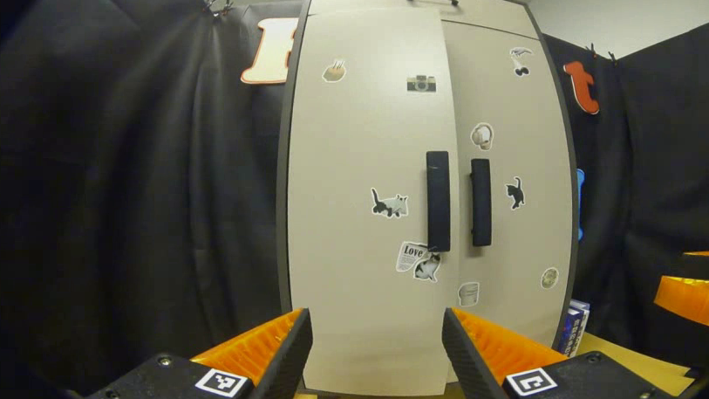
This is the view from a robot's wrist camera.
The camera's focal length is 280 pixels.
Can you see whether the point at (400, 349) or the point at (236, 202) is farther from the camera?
The point at (236, 202) is further.

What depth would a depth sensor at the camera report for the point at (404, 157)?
Approximately 0.379 m.

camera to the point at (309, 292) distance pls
Depth: 0.386 m.

